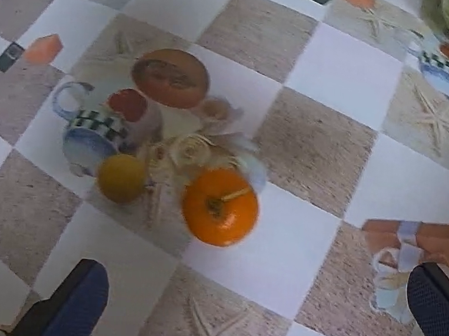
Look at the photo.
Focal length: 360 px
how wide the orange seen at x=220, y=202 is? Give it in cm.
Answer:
about 3.6 centimeters
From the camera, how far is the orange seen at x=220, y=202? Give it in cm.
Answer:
about 16.1 centimeters
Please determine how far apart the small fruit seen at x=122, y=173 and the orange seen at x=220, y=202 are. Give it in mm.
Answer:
about 55 millimeters
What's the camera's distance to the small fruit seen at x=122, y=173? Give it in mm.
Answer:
about 176 millimeters
